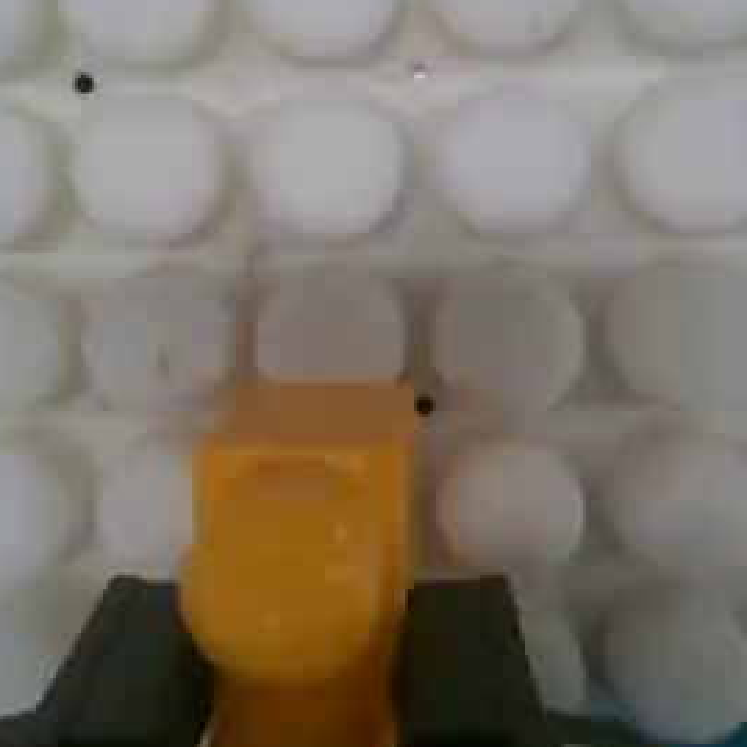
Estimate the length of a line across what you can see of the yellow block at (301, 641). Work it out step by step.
Actual size ≈ 2.5 cm
Edges: (192, 641), (398, 641)
Apparent size = 398 - 192 = 206 px
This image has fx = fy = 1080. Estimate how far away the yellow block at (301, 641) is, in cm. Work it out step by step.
Distance = focal length · actual size / apparent size = 1080 · 2.5 / 206 = 13.1 cm
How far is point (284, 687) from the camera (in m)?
0.12
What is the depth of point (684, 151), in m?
0.18
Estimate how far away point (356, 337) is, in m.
0.19
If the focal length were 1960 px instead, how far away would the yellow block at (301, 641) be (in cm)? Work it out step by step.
Distance = focal length · actual size / apparent size = 1960 · 2.5 / 206 = 23.8 cm
